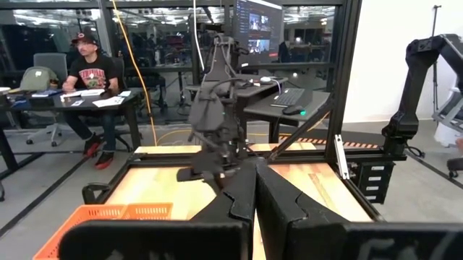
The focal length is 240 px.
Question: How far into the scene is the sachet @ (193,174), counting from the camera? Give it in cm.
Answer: 49

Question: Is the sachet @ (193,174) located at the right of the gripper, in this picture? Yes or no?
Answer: no

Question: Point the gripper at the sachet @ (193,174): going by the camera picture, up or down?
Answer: down

